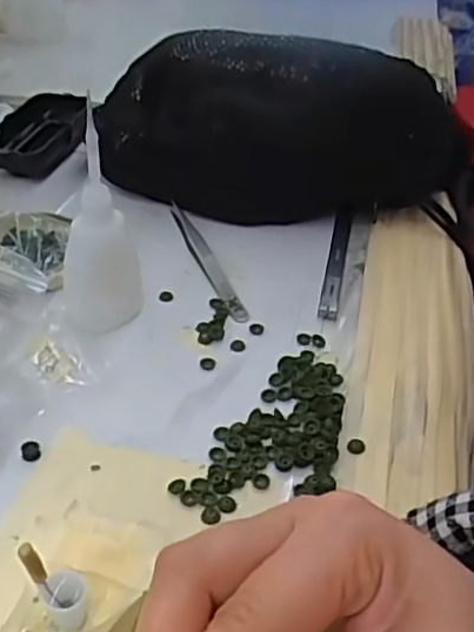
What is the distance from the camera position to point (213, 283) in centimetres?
42.9

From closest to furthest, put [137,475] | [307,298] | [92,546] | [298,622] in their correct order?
[298,622] → [92,546] → [137,475] → [307,298]

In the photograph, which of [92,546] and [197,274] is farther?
[197,274]

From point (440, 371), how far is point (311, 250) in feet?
0.437

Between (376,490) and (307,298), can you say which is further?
(307,298)

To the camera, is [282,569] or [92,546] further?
[92,546]

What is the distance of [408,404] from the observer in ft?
1.162

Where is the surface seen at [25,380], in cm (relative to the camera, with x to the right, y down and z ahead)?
(-10.8, 3.3, 35.2)

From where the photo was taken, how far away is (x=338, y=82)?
46.3 cm

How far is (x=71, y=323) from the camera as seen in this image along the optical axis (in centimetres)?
38.7

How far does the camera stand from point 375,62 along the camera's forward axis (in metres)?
0.442

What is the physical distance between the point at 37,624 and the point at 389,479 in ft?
0.550

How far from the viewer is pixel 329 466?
0.321 m

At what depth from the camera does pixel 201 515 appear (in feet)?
0.982

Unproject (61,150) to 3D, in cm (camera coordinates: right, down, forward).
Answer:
(-12.9, -12.1, 51.9)

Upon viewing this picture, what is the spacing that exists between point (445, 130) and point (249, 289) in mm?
192

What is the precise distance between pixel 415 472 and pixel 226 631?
0.185 metres

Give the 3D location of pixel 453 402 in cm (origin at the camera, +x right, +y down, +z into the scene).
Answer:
(10.9, 4.4, 35.9)

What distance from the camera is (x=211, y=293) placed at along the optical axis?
1.389ft

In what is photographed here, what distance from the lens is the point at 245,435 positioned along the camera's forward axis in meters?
0.334

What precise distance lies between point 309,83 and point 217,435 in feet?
0.834

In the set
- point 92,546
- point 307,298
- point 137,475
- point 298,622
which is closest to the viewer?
point 298,622

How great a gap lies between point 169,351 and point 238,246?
11.5cm
